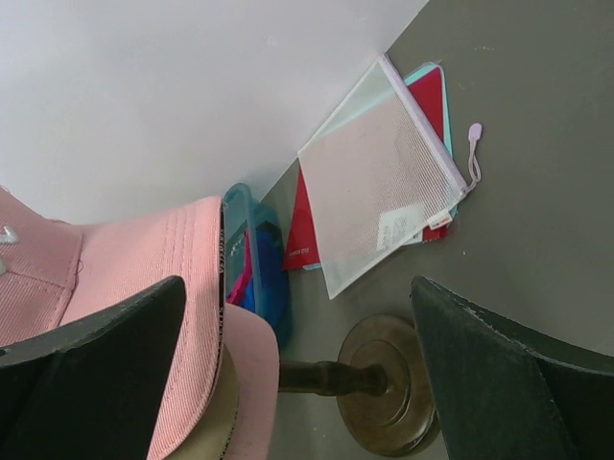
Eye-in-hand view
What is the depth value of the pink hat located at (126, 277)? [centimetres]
17.3

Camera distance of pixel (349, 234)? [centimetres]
55.0

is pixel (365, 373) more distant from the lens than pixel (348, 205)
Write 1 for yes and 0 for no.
0

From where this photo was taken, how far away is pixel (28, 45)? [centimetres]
51.1

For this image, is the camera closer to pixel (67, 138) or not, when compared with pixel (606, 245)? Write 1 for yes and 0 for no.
0

